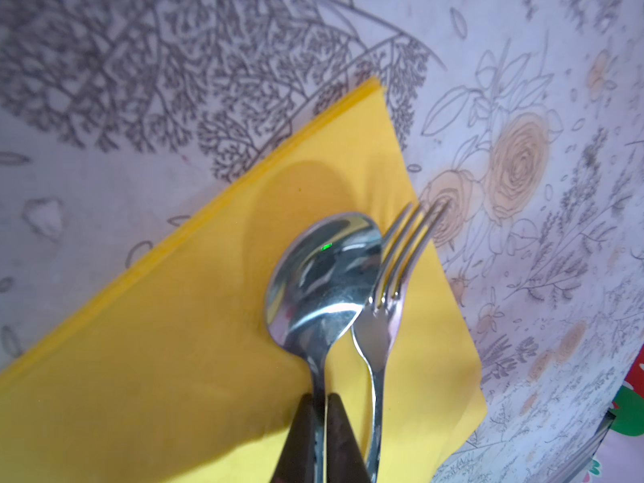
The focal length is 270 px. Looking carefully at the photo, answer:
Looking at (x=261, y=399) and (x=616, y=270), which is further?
(x=616, y=270)

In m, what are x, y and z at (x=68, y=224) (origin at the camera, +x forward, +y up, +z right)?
(0.052, 0.003, -0.049)

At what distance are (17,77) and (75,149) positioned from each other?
0.011 meters

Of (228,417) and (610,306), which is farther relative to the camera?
(610,306)

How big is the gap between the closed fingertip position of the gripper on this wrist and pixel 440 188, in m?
0.083

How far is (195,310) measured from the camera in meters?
0.065

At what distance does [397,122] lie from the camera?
78 millimetres

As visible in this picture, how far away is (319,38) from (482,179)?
7.6 cm

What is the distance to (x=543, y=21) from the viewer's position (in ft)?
0.303

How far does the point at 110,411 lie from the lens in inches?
2.46

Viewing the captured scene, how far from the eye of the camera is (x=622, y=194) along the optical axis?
0.537 ft

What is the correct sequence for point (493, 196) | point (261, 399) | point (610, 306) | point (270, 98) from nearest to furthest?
point (270, 98)
point (261, 399)
point (493, 196)
point (610, 306)

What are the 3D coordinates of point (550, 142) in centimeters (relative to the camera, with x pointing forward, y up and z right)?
(11.5, 3.9, 9.6)

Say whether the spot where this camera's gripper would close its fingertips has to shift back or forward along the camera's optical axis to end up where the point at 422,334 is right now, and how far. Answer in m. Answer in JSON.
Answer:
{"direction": "forward", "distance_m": 0.019}

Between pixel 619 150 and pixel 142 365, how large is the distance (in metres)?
0.228

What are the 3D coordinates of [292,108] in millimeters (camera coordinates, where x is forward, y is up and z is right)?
(64, 29, -7)

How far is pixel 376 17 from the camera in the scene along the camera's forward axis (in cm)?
6.7

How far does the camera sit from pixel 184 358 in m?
0.067

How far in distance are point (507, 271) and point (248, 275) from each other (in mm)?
127

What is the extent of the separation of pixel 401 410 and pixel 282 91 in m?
0.127

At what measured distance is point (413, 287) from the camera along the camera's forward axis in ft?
0.327

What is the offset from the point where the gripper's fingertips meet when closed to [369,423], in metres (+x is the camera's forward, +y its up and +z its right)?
(0.015, -0.014, 0.020)

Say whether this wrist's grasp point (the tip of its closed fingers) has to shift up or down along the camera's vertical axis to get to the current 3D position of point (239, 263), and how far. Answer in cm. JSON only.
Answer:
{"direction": "up", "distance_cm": 4.9}

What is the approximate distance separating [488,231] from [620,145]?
0.328 feet

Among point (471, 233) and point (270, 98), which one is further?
point (471, 233)

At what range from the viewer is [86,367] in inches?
2.26

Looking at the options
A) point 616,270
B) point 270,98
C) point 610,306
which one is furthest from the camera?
point 610,306
